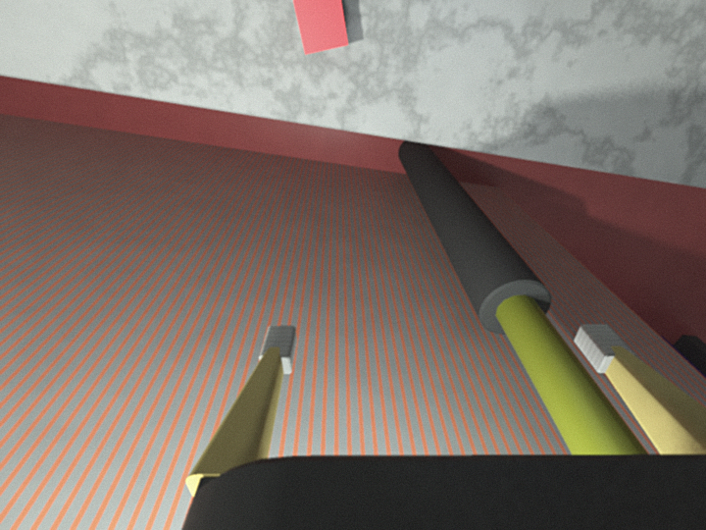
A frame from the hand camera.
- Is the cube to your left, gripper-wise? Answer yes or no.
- yes
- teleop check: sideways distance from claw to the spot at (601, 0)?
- right 6.8 in
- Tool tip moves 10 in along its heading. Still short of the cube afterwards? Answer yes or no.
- no
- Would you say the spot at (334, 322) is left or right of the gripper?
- left
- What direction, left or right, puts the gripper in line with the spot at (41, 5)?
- left
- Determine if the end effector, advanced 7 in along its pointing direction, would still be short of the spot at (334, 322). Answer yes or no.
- yes
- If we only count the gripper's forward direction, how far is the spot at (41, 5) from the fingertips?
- 9.6 in
